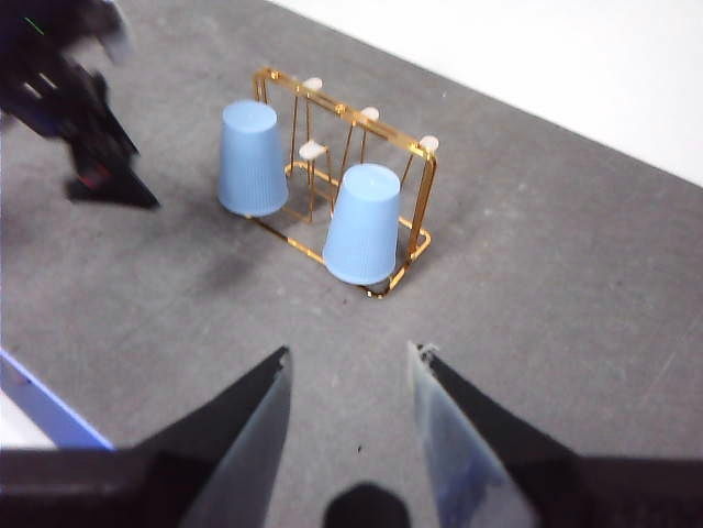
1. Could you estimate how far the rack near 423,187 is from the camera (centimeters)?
Somewhere near 50.0 cm.
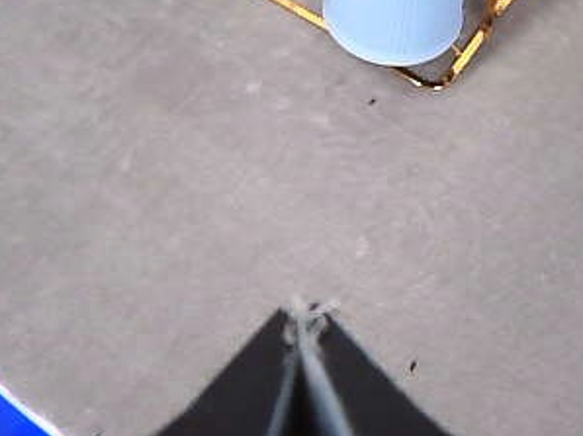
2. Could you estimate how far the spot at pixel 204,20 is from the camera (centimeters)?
Somewhere near 55.6 cm.
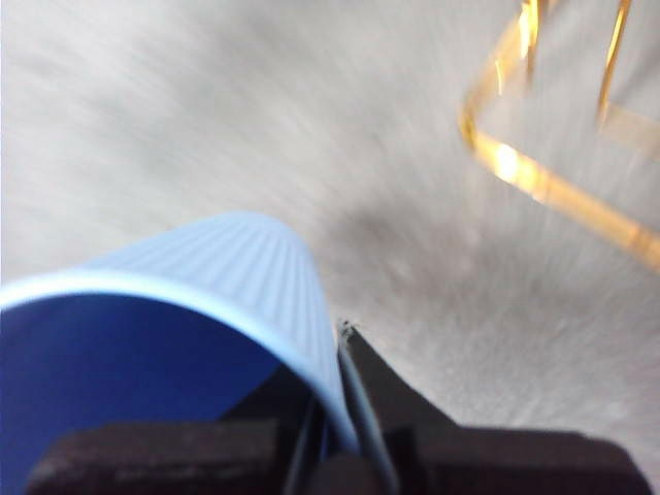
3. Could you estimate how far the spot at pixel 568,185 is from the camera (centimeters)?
Somewhere near 21.9 cm.
